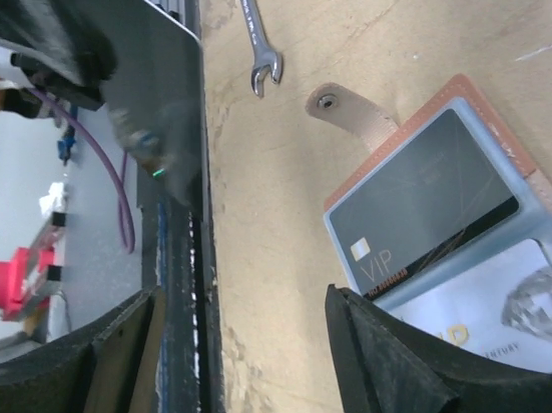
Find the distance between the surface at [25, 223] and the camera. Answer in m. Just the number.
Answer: 2.355
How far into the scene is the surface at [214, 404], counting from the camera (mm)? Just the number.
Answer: 330
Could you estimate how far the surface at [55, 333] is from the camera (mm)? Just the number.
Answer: 750
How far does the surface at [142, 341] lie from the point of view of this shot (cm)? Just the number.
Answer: 11.1
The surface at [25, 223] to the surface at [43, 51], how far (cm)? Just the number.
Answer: 257.9
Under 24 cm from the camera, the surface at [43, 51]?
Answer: yes
